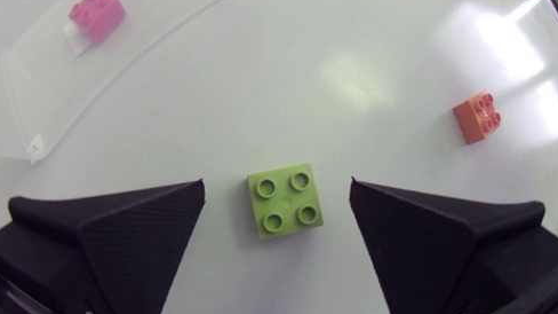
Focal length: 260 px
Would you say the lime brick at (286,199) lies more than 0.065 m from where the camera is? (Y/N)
Y
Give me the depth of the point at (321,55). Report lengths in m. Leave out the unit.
0.156
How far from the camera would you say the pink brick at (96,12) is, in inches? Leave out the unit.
4.7
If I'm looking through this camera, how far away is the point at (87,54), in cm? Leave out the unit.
13.6
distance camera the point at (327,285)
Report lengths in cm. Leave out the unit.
13.5
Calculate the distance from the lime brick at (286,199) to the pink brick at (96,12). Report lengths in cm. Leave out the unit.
16.7
